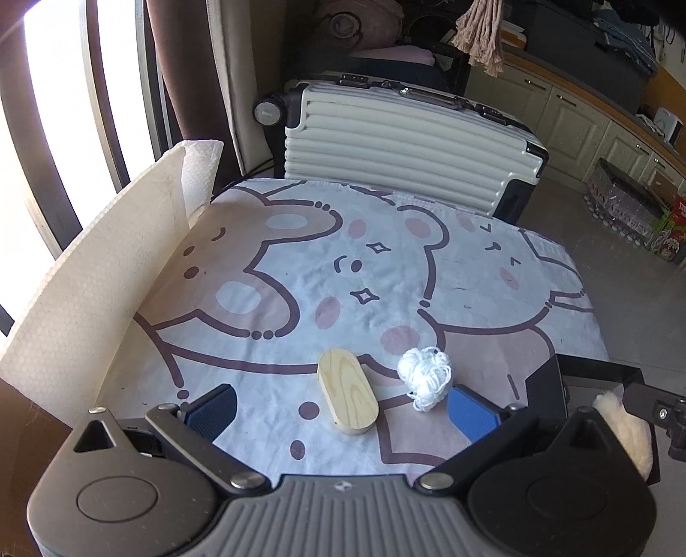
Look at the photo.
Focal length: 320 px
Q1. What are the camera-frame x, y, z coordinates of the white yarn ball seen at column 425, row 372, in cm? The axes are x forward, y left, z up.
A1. (31.7, -8.6, -6.3)

